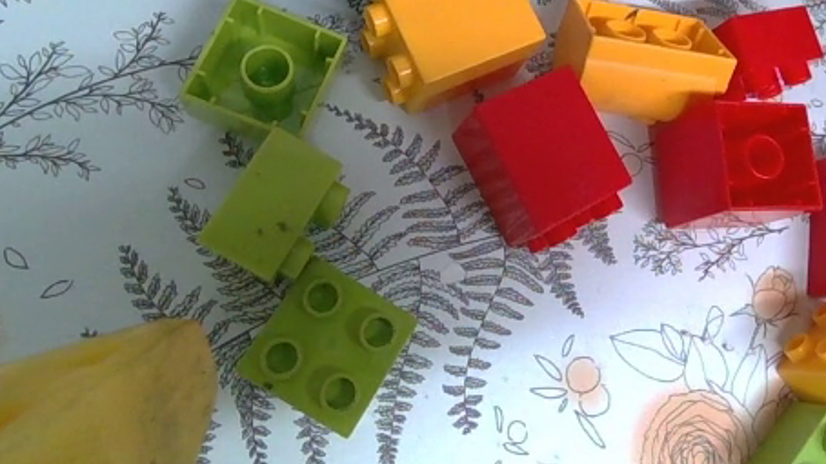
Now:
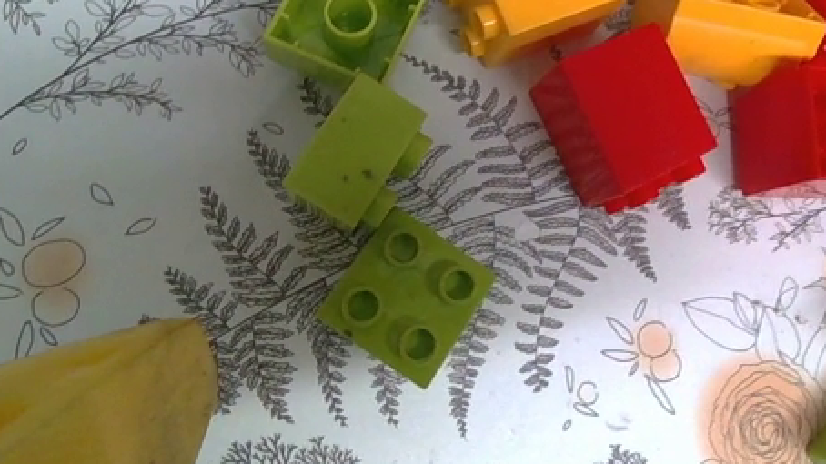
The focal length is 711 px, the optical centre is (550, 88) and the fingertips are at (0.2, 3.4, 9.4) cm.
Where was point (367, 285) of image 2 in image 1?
[285, 337]
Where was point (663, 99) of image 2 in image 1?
[577, 138]
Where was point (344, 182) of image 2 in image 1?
[259, 236]
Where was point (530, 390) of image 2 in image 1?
[459, 432]
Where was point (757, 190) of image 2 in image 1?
[679, 222]
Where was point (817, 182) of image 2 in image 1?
[735, 212]
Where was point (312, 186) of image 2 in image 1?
[226, 241]
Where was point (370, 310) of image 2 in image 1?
[289, 361]
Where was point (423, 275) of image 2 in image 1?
[342, 324]
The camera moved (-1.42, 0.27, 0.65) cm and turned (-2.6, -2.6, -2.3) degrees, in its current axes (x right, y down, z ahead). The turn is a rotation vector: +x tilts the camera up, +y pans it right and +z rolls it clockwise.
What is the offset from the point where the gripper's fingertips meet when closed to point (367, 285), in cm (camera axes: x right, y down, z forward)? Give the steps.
Same point in image 1: (285, 337)
Lens distortion: small
Without the rotation = (285, 337) rotated by (2.6, 2.6, 2.3) degrees = (316, 288)
Disparity in x = 316 - 367 = -51 px
Pixels from centre = 316 - 550 = -234 px
Depth = (focal length * move right - pixels from centre * move ahead) / disparity = (711 * (-1.42) - (-234) * 0.65) / (-51) = (-1009.62 - (-152.1)) / (-51) = -857.52 / (-51) = 16.8 cm
Right of the camera = (x - centre x) * depth / focal length = (367 - 550) * 16.8 / 711 = -4.3 cm
Down from the camera = (y - centre y) * depth / focal length = (285 - 88) * 16.8 / 711 = 4.7 cm
From the fingertips = (right, down, depth) - fingertips = (-4.3, 4.7, 16.8) - (0.2, 3.4, 9.4) = (-4.5, 1.3, 7.4) cm
If I closed now, would that point be between the fingertips? no
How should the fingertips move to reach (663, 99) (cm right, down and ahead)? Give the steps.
Same point in image 1: (577, 138)
Lens distortion: small
Without the rotation = (577, 138) rotated by (2.6, 2.6, 2.3) degrees = (608, 107)
Disparity in x = 608 - 663 = -55 px
Pixels from centre = 608 - 550 = 58 px
Depth = (focal length * move right - pixels from centre * move ahead) / disparity = (711 * (-1.42) - 58 * 0.65) / (-55) = (-1009.62 - 37.7) / (-55) = -1047.32 / (-55) = 19.0 cm
Right of the camera = (x - centre x) * depth / focal length = (663 - 550) * 19.0 / 711 = 3.0 cm
Down from the camera = (y - centre y) * depth / focal length = (99 - 88) * 19.0 / 711 = 0.3 cm
From the fingertips = (right, down, depth) - fingertips = (3.0, 0.3, 19.0) - (0.2, 3.4, 9.4) = (2.8, -3.1, 9.6) cm
If I closed now, would that point be between the fingertips? no
